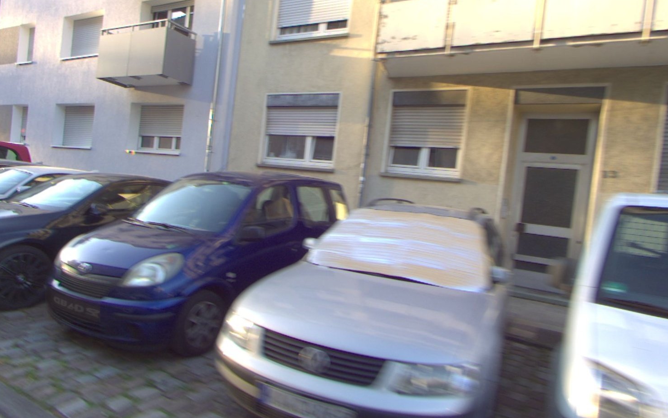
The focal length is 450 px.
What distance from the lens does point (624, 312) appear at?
2582mm

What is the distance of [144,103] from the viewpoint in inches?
492

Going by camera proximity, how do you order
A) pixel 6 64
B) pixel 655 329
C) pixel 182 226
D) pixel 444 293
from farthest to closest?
pixel 6 64 → pixel 182 226 → pixel 444 293 → pixel 655 329

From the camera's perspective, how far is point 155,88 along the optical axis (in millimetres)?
12291

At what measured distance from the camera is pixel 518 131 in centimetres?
837

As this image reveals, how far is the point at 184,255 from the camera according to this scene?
3739 millimetres

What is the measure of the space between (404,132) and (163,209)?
5.62m

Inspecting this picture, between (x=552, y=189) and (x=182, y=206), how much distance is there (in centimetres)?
649

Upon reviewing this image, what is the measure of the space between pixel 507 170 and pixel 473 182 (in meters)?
0.59

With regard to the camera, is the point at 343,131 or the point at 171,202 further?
the point at 343,131

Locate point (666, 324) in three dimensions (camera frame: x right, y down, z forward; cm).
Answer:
(177, 59, 243)

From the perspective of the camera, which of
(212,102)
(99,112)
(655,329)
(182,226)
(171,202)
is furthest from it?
(99,112)

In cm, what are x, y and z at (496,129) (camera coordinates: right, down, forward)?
(287, -135, 804)

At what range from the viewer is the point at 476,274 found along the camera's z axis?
3318mm

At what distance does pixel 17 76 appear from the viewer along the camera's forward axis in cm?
1598

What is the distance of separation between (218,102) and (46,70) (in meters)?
8.20

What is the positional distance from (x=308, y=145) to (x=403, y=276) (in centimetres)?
723

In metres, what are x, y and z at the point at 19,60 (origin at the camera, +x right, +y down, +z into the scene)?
(-11.48, -5.21, 16.09)

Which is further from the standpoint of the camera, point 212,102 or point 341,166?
point 212,102

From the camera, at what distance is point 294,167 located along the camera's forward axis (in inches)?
398

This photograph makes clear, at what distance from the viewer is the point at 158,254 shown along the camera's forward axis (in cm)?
370

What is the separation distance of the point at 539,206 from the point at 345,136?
398cm

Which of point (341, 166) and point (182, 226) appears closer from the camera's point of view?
point (182, 226)
